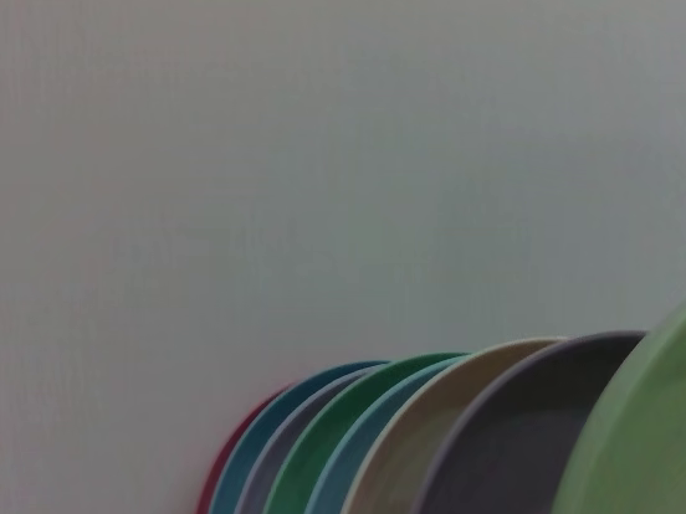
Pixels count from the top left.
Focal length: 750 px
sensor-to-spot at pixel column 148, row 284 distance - 430mm
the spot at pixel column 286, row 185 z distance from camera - 456mm
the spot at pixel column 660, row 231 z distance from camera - 504mm
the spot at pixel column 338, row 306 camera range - 461mm
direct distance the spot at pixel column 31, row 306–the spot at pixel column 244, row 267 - 117mm
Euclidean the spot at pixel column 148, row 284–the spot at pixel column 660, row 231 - 329mm
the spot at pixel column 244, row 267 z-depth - 447mm
